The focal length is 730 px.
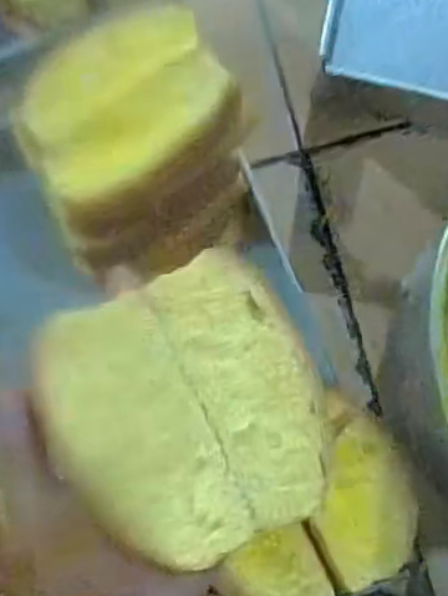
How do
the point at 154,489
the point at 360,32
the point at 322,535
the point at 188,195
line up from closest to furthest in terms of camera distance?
the point at 154,489, the point at 322,535, the point at 188,195, the point at 360,32

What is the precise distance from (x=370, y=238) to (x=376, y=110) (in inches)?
4.01

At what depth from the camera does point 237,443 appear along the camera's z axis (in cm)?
31.5

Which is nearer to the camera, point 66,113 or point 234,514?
point 234,514

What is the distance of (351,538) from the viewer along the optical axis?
0.439 metres

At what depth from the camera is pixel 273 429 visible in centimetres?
32.1

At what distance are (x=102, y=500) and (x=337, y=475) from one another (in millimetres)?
195

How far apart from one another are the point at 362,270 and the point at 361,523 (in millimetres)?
228

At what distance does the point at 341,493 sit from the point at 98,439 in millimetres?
199

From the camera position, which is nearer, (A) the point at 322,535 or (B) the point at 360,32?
(A) the point at 322,535

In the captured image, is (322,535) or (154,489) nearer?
(154,489)

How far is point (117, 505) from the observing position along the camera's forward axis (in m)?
0.295

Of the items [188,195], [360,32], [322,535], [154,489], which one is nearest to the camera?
[154,489]

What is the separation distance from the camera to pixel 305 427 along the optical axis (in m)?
0.326

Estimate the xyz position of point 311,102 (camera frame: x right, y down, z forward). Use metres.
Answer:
(0.069, -0.153, 0.626)

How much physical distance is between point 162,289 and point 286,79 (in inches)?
13.90

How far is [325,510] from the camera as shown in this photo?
445mm

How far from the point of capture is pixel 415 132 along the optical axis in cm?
61.5

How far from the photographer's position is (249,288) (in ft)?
1.136

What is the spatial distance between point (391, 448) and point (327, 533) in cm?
6.6

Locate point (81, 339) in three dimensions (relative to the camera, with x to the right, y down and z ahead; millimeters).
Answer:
(-63, 19, 318)

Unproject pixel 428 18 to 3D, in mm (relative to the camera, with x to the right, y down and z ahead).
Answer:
(163, -219, 638)

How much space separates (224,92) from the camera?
0.459m
